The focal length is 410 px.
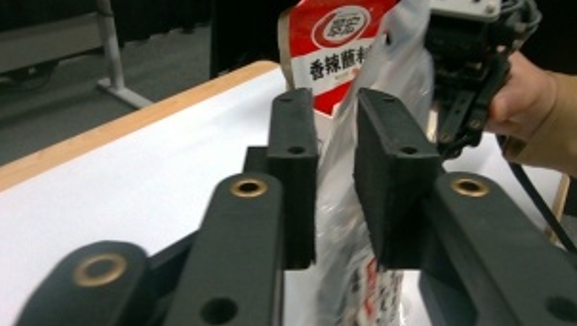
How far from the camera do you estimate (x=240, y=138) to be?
584 mm

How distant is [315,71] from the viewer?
55.3 centimetres

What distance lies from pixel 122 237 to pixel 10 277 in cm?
9.5

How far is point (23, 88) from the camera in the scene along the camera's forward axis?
2.043 meters

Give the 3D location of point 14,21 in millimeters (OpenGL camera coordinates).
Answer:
(-1271, 656, -1933)

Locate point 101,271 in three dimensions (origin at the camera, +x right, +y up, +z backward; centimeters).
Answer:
(-2.6, -1.5, -5.8)

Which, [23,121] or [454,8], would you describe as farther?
[23,121]

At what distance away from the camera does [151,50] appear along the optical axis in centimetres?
252.6

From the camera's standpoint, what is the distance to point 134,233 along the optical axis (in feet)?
1.401

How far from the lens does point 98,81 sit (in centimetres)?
216.0

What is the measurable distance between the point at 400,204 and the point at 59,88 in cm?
231.2

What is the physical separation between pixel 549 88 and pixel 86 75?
7.588ft

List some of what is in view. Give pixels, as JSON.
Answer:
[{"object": "film", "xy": [402, 58]}]

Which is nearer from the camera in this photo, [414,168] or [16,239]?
[414,168]

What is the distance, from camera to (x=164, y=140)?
0.569 m

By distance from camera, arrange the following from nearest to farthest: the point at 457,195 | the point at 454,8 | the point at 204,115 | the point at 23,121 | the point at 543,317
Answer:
the point at 543,317, the point at 457,195, the point at 454,8, the point at 204,115, the point at 23,121

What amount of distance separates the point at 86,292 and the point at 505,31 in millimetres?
303

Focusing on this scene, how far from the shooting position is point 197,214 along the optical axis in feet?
1.491
